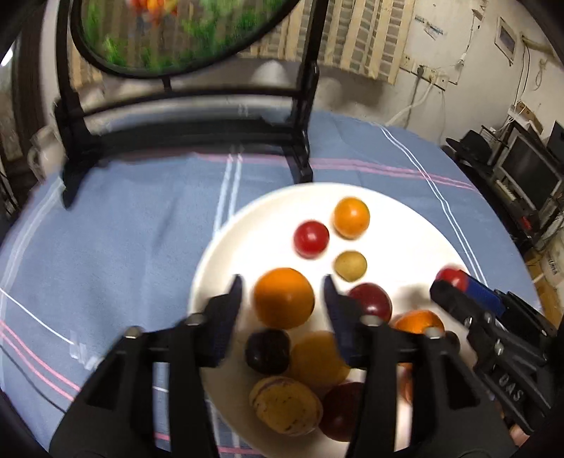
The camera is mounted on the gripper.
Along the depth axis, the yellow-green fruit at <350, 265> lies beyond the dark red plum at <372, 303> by four centimetres.
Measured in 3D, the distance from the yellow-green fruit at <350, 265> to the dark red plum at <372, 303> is four centimetres.
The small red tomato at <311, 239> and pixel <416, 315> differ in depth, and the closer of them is pixel <416, 315>.
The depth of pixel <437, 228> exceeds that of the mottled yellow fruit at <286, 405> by sixteen centimetres.
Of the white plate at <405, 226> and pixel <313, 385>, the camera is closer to pixel <313, 385>.
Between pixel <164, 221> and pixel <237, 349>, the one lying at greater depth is pixel <164, 221>.
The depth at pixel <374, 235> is twenty-one centimetres.
